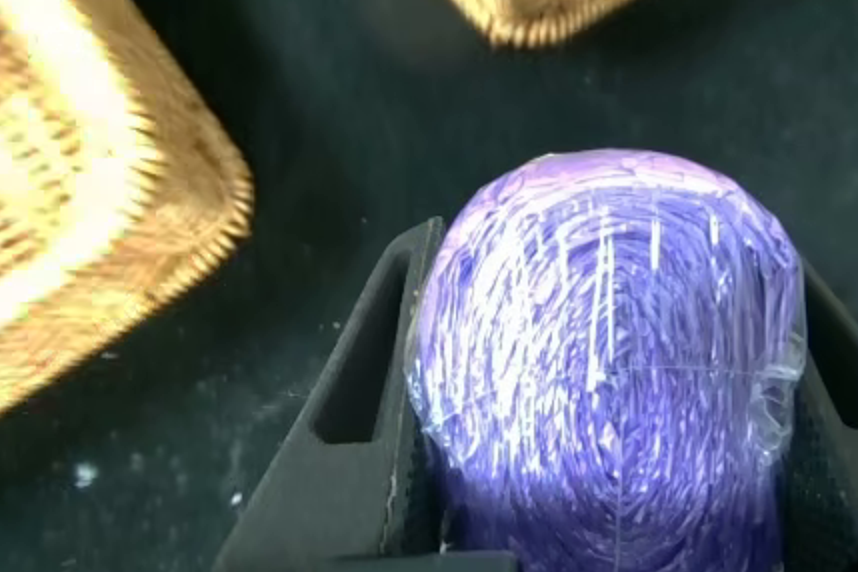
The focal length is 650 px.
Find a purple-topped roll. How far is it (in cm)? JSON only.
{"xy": [609, 345], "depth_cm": 7.2}
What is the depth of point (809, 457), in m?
0.075
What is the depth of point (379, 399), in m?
0.083
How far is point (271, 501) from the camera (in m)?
0.068
